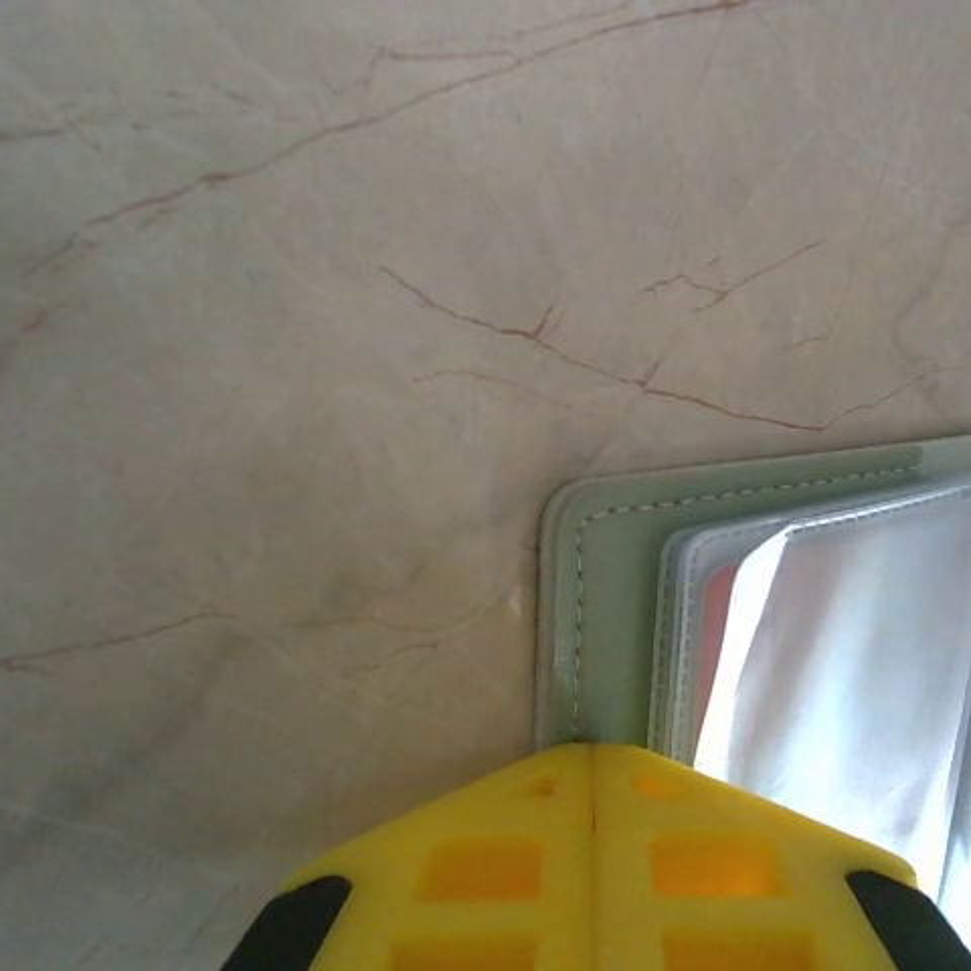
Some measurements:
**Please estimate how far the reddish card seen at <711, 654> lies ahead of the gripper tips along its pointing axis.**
Estimated 0.007 m.

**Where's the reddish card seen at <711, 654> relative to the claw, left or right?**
It's right for the reddish card seen at <711, 654>.

